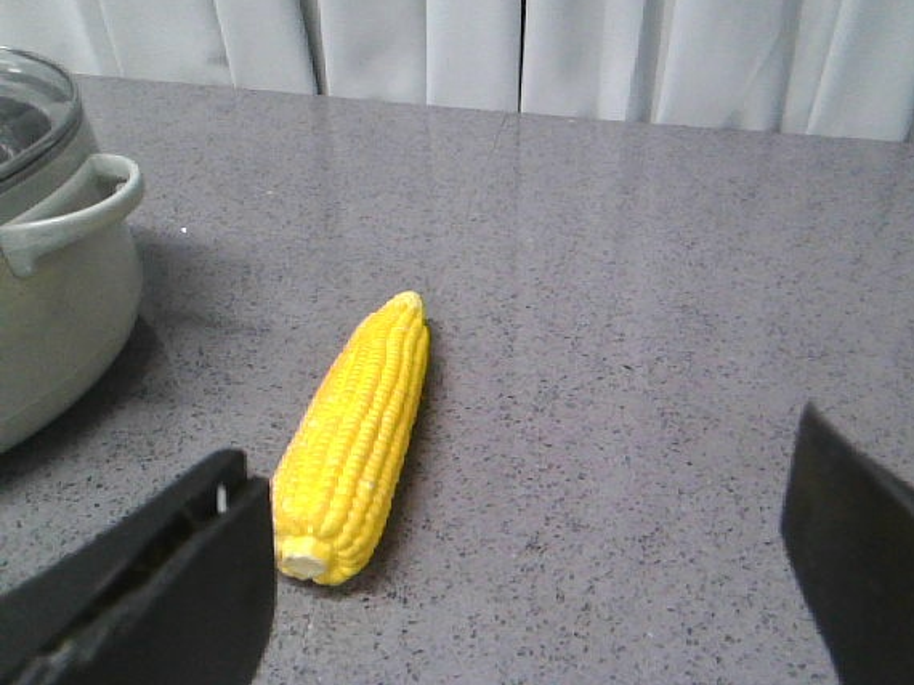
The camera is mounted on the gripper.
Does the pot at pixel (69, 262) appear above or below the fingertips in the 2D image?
above
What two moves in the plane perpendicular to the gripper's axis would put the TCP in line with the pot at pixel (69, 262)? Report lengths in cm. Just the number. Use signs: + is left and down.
[20.4, 4.7]
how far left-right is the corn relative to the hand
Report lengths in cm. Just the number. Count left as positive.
7.5
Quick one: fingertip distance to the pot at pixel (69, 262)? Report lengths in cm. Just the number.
32.0
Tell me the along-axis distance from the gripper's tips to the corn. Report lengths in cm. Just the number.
17.1
